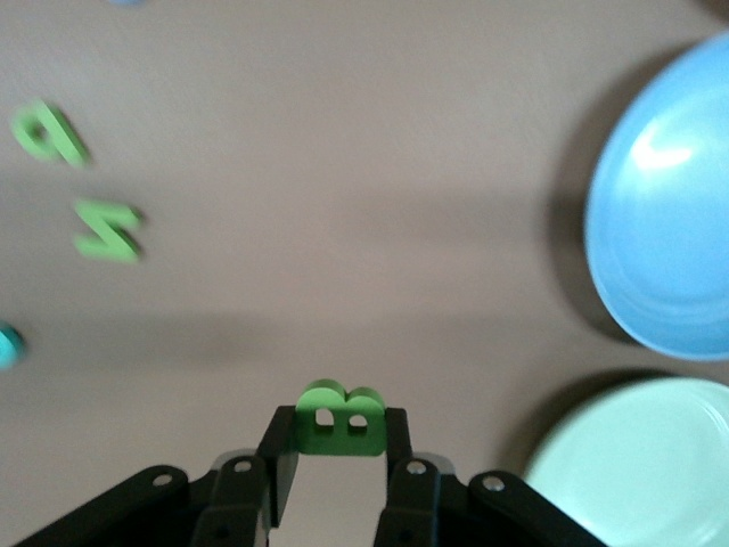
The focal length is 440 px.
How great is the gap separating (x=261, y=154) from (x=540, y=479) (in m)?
0.296

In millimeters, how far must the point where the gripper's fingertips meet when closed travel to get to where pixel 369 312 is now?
128

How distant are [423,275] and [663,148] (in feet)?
0.557

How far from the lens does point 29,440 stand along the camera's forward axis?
28.2 centimetres

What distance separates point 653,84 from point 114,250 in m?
0.328

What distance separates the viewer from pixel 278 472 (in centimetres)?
12.7

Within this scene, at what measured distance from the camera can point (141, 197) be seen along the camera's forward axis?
25.2cm

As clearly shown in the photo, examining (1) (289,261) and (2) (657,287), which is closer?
(1) (289,261)

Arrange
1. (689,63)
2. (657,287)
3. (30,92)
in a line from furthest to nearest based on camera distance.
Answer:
1. (657,287)
2. (689,63)
3. (30,92)

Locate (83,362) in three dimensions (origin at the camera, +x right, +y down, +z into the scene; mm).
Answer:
(-177, 53, 273)

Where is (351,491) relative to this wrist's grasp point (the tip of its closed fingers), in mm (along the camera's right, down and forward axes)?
(-2, 93, 155)

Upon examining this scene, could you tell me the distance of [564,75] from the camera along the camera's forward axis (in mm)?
261

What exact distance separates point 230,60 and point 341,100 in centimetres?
6.3

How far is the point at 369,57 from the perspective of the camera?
24.6cm

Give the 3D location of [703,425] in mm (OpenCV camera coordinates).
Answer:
(252, 111, 329)

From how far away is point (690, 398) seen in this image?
0.317m

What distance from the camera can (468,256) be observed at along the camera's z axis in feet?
0.928

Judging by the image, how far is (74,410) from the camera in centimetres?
28.0

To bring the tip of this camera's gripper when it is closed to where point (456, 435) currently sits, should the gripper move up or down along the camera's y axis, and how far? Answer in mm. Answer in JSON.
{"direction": "down", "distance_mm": 51}

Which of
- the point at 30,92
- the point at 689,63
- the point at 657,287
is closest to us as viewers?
the point at 30,92

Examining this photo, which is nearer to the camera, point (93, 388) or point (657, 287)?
point (93, 388)

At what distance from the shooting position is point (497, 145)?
0.876 feet

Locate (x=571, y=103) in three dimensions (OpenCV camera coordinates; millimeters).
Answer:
(123, -106, 265)

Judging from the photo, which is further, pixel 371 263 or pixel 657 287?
pixel 657 287

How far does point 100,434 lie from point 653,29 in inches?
16.78

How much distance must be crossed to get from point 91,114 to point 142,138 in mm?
28

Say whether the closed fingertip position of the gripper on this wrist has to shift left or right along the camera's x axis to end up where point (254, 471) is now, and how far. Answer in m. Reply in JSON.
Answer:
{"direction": "left", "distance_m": 0.019}
